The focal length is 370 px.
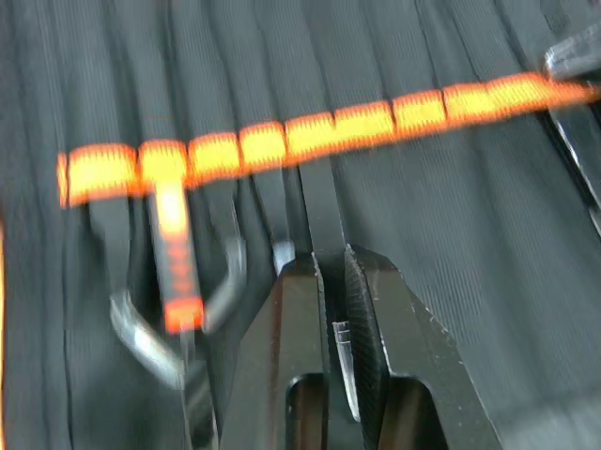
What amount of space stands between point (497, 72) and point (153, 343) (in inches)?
5.12

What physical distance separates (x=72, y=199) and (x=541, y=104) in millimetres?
140

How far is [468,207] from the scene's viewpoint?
0.358ft

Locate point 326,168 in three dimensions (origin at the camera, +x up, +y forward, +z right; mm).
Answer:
(16, 107, 8)

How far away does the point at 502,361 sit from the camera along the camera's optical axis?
0.099 m

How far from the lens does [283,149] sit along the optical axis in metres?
0.107

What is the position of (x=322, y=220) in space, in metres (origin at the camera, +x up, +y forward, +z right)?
(0.001, 0.102, 0.006)

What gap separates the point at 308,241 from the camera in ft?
0.332

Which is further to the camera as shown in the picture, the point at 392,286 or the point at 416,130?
the point at 416,130

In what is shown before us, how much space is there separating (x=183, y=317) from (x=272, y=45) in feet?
0.279

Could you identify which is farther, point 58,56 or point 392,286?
point 58,56

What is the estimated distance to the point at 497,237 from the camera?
10.9 cm

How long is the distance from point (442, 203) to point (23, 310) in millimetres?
116

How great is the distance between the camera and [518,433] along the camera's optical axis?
3.70 inches

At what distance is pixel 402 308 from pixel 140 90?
0.308ft

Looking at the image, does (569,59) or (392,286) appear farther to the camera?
(569,59)

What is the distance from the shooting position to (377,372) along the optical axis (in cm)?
6.0

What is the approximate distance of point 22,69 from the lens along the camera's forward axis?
0.345 ft

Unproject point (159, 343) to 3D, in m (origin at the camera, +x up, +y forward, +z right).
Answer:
(-0.029, 0.090, -0.034)

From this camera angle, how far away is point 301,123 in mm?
110

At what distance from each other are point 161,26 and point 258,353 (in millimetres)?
103
